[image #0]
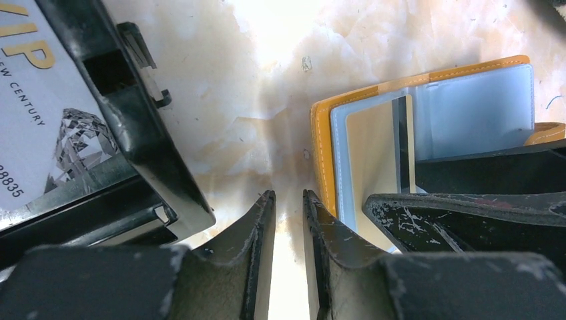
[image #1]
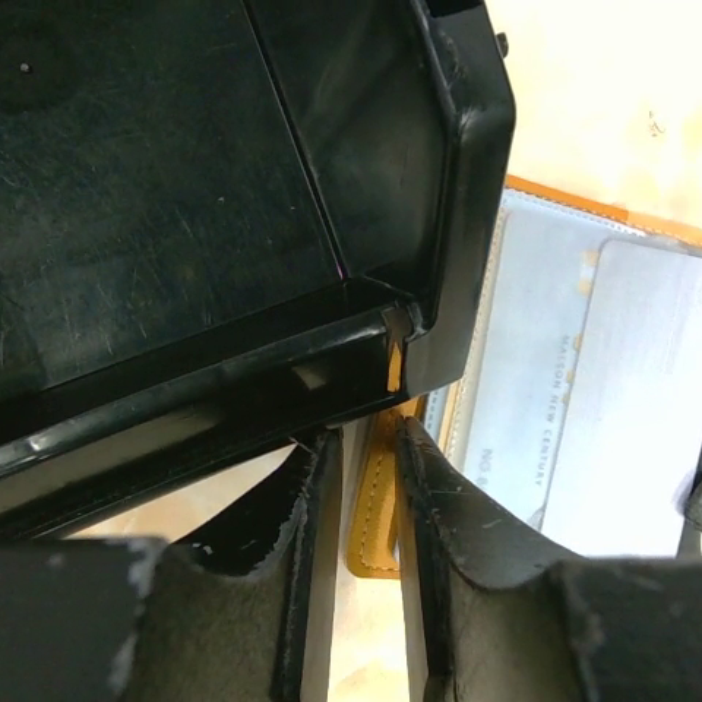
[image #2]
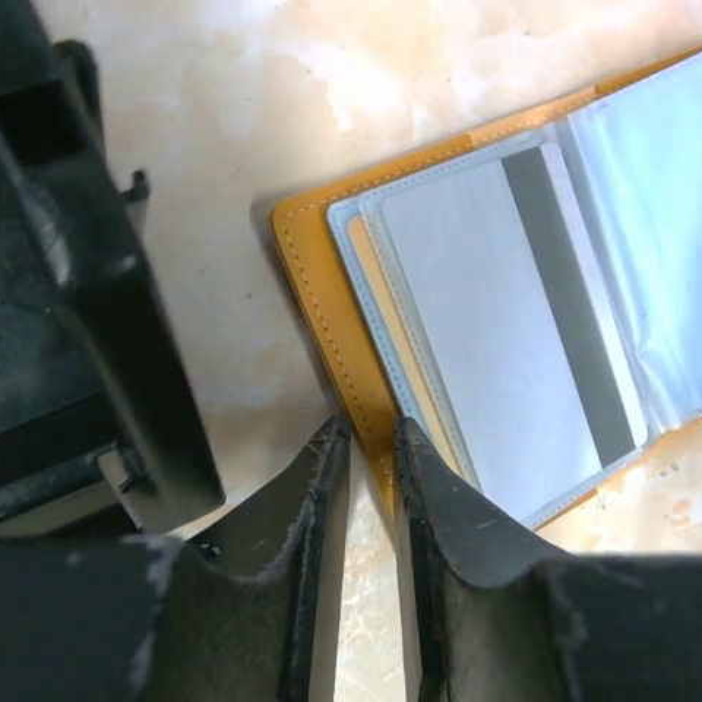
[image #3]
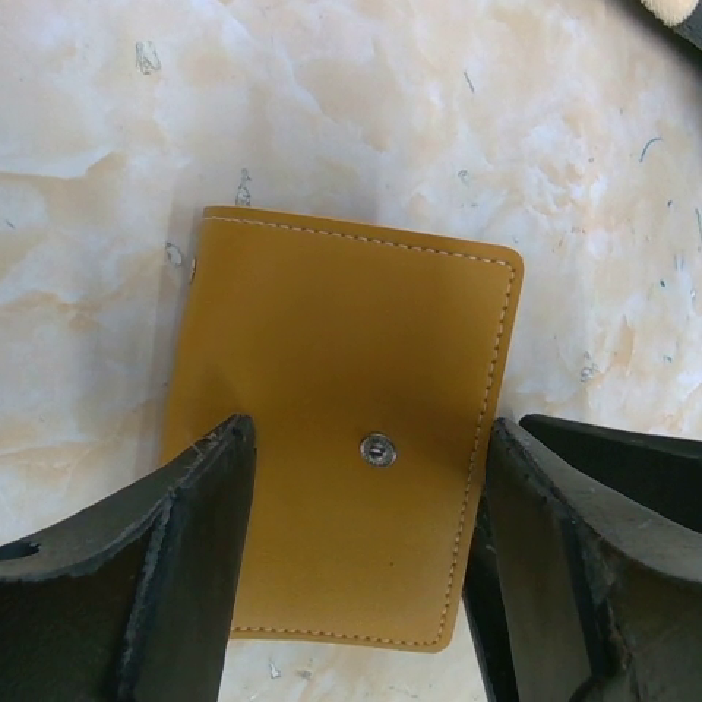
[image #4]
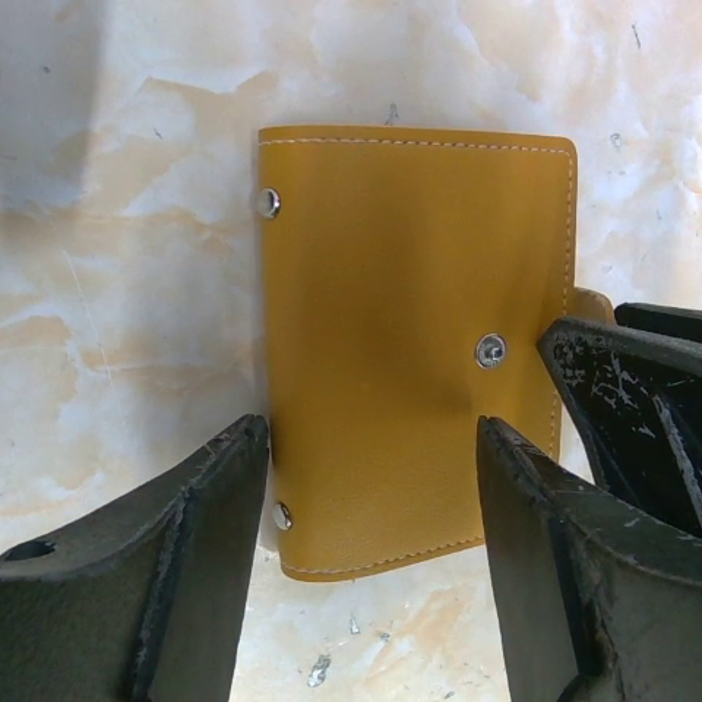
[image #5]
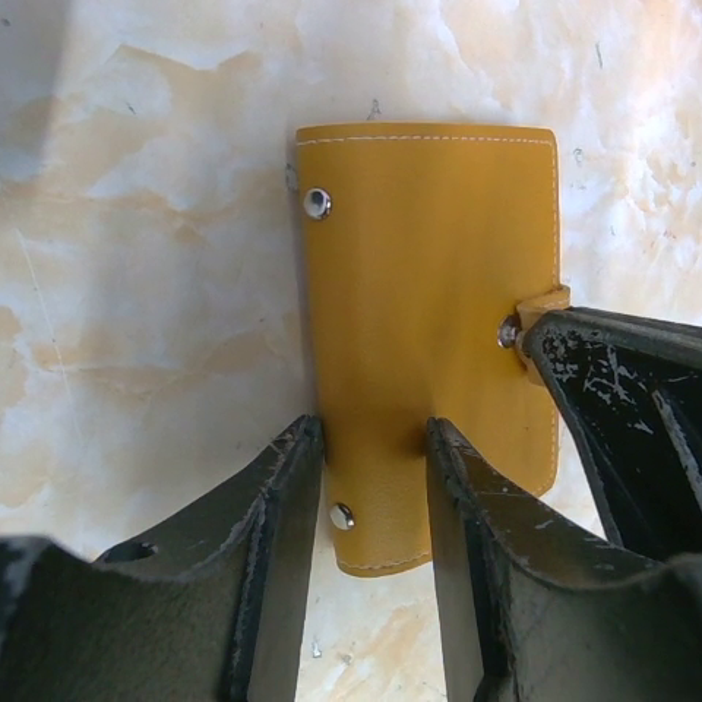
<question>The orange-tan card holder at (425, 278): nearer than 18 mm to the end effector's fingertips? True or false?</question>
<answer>False.</answer>
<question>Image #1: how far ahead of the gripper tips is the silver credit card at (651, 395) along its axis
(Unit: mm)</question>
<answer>22 mm along the approach axis.</answer>
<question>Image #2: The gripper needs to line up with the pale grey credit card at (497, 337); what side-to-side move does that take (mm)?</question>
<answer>32 mm right to line up with the pale grey credit card at (497, 337).</answer>
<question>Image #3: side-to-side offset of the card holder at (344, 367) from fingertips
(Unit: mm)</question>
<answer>Close to 5 mm left.</answer>
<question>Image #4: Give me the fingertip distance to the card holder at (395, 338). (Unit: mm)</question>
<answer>About 23 mm straight-line.</answer>
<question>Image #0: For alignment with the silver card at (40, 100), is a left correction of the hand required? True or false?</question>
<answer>True.</answer>
